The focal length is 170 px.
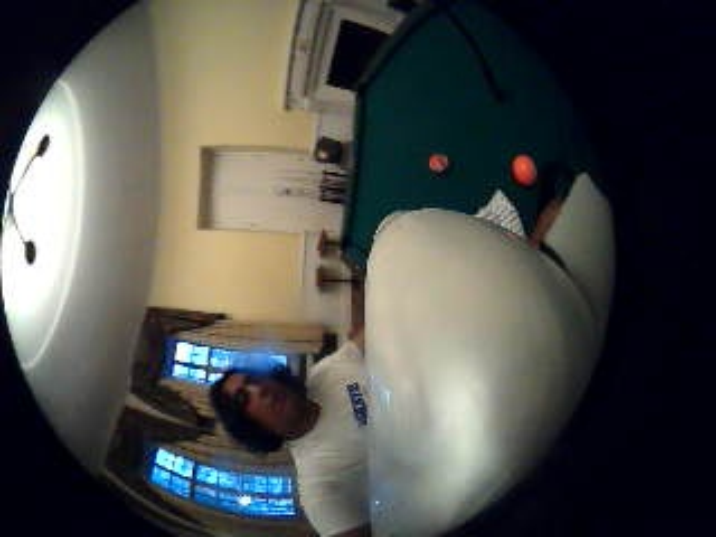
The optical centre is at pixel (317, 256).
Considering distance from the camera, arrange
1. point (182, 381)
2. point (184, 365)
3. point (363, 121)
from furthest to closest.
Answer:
point (184, 365) → point (182, 381) → point (363, 121)

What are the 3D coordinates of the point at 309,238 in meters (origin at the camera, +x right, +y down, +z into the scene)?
(-0.123, -0.313, 2.908)

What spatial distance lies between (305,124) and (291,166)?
770 mm

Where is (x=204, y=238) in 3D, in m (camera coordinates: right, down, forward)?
(-1.909, -0.314, 2.608)

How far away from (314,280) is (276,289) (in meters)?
0.64

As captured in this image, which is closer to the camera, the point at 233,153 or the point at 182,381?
the point at 182,381

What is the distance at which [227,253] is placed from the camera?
8.719 ft

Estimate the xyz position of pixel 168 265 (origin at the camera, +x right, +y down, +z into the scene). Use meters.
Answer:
(-2.604, 0.149, 2.439)

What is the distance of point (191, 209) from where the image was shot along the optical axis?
8.255 ft

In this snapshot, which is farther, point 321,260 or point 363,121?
point 321,260

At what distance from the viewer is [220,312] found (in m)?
2.48

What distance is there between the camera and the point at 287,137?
96.30 inches

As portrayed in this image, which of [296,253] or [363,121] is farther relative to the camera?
[296,253]

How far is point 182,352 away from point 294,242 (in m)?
2.92

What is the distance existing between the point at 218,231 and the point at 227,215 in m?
0.33

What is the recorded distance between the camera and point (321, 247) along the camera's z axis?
266.8 cm

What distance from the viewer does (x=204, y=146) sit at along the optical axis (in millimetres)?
2264

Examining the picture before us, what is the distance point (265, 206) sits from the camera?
287.9cm

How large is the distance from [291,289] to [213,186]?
2.31m

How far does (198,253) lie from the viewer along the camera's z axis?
100.92 inches

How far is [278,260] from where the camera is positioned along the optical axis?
278.6 centimetres

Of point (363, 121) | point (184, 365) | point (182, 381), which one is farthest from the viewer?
point (184, 365)

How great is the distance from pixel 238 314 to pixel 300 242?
5.104 ft
